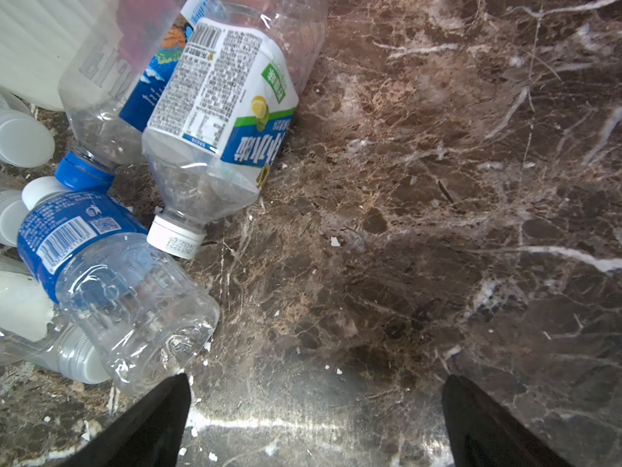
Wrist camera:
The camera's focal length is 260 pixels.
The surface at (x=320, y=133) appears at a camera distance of 8 inches.
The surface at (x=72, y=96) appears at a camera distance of 7 inches.
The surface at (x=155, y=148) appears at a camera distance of 6 inches.
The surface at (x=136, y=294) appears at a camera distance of 6 inches.
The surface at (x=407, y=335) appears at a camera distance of 6 inches.
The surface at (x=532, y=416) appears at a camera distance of 6 inches.
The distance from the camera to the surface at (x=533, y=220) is 6 inches.
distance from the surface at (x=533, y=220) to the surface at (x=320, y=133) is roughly 6 inches
